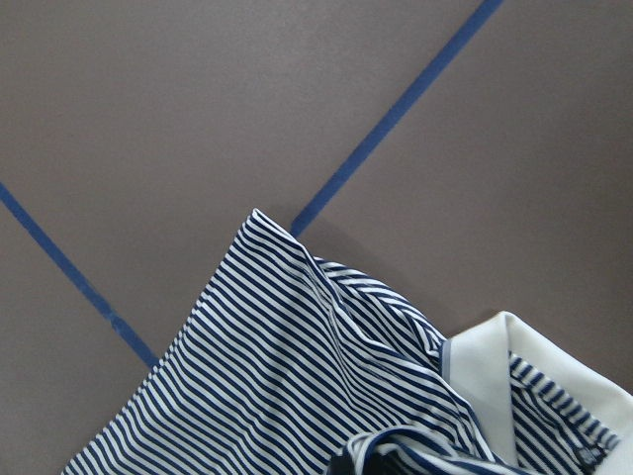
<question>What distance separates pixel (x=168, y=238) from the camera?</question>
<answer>Roughly 326 millimeters</answer>
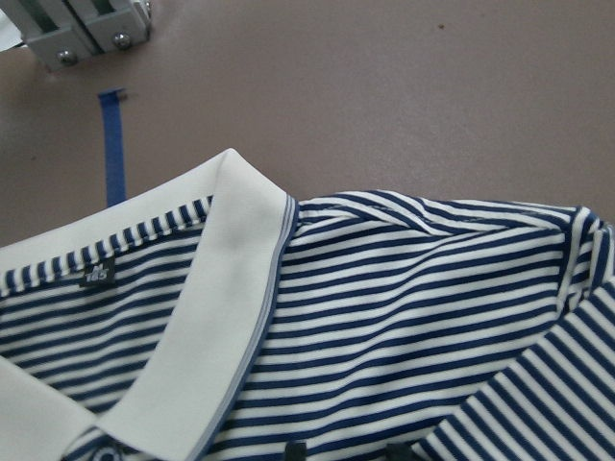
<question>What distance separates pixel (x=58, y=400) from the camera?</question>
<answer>Roughly 173 millimeters</answer>
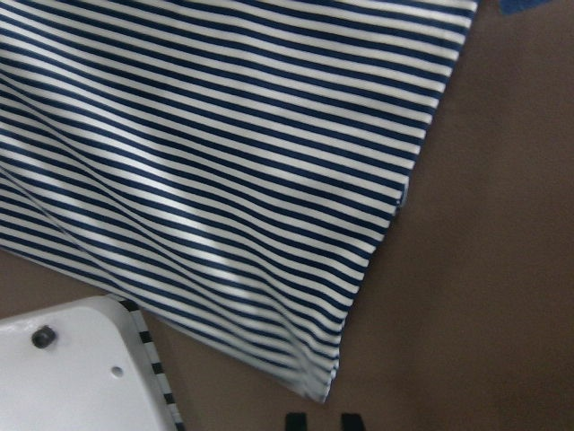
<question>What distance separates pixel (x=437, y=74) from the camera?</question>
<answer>Roughly 179 millimeters</answer>
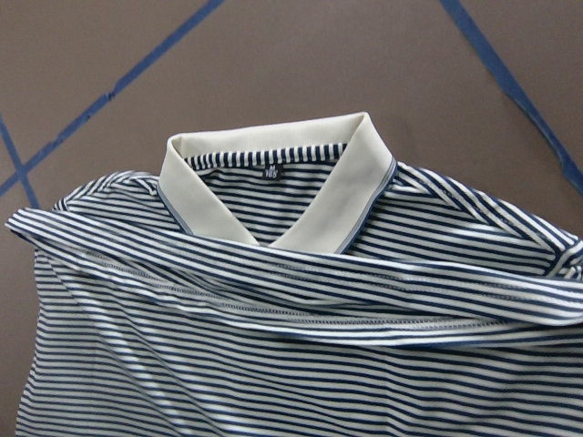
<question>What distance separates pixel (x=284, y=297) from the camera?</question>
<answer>Roughly 302 millimeters</answer>
